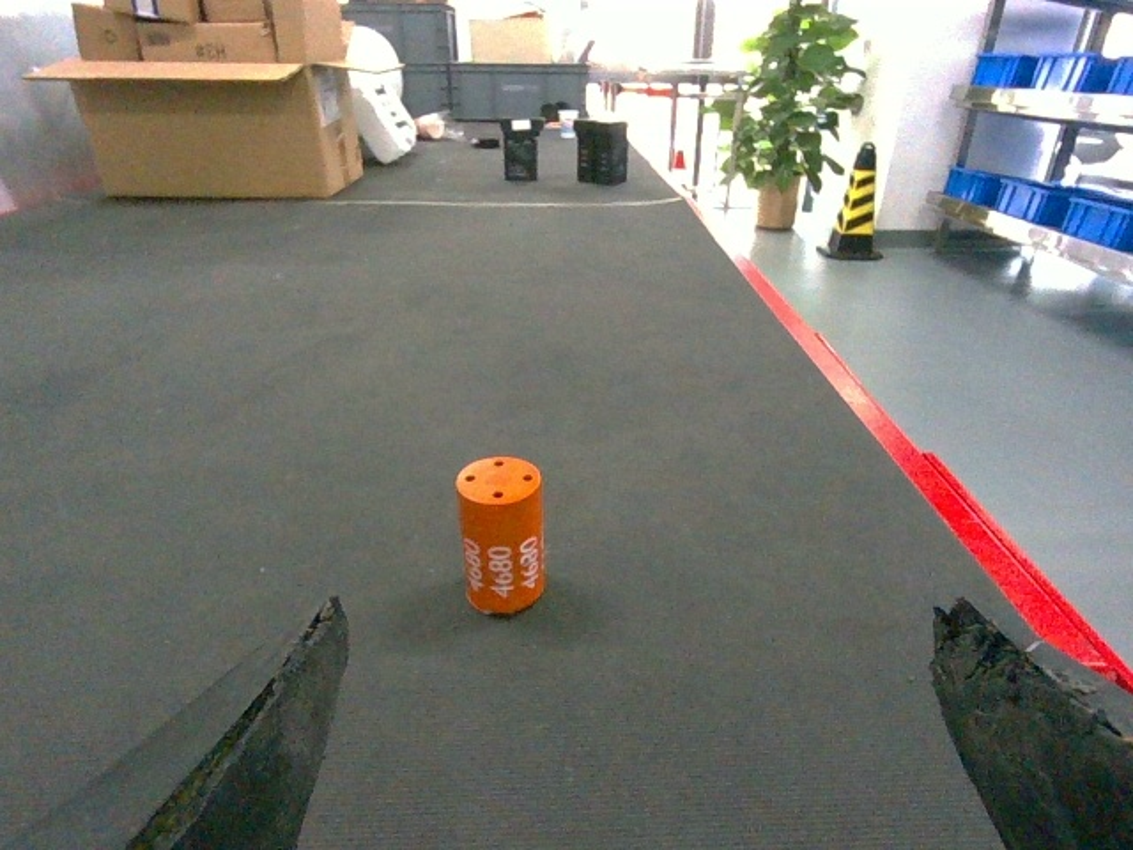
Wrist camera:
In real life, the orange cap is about 8.7 centimeters long.
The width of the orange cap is 4.4 centimeters.
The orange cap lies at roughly 36.7 centimeters from the camera.
